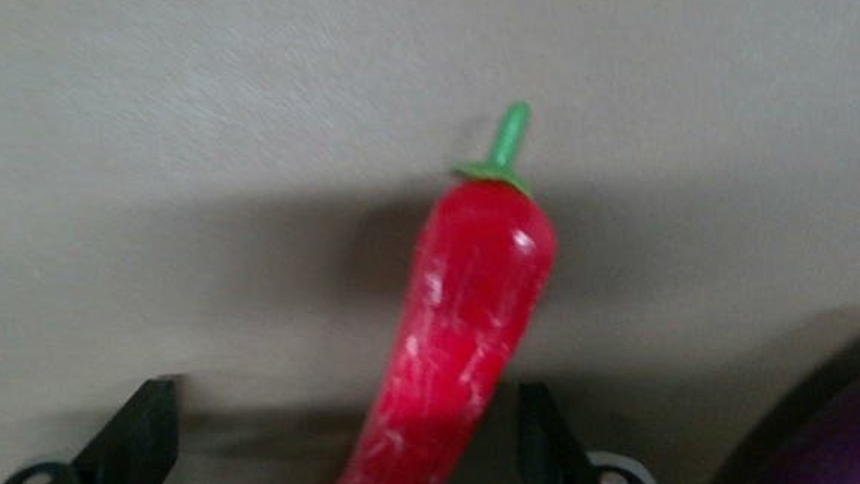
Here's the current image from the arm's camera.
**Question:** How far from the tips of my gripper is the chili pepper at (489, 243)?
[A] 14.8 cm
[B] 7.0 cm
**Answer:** B

